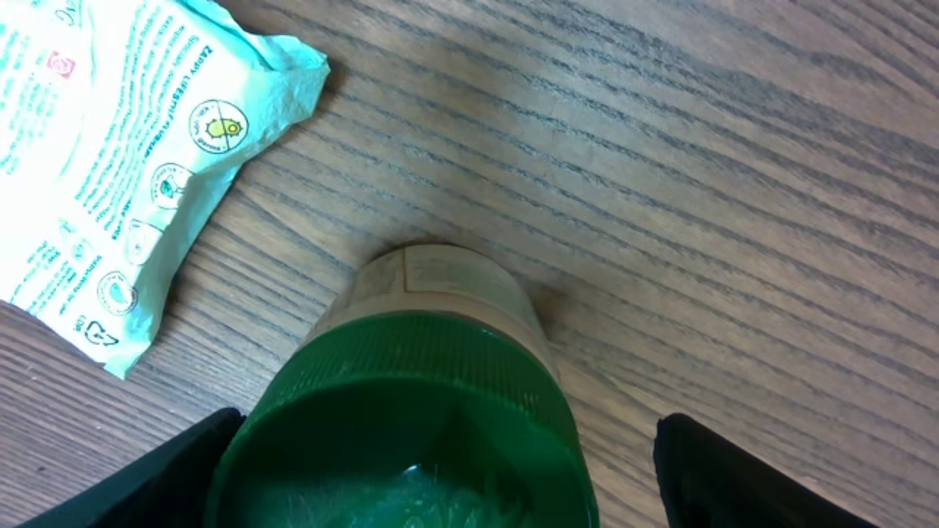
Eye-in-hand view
| three-part end effector move to the green-lidded jar at (408, 431) (mm) | left 8, up 22 and back 21 |
